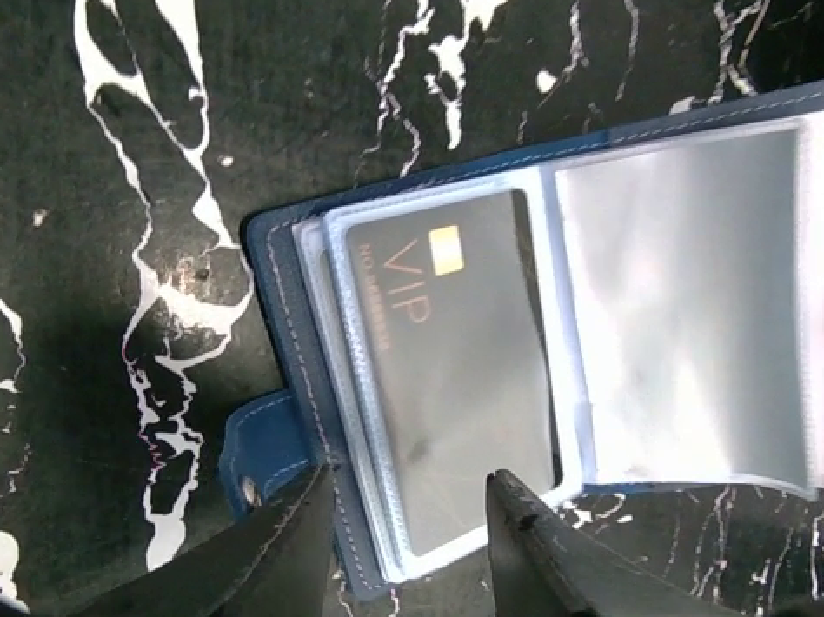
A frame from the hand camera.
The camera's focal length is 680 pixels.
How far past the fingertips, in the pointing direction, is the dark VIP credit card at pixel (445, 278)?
1.9 inches.

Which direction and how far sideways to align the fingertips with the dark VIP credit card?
0.3 inches right.

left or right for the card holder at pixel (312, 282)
Left.

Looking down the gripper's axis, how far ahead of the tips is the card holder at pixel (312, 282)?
1.4 inches.

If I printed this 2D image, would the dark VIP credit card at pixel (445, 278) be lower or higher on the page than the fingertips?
Higher.

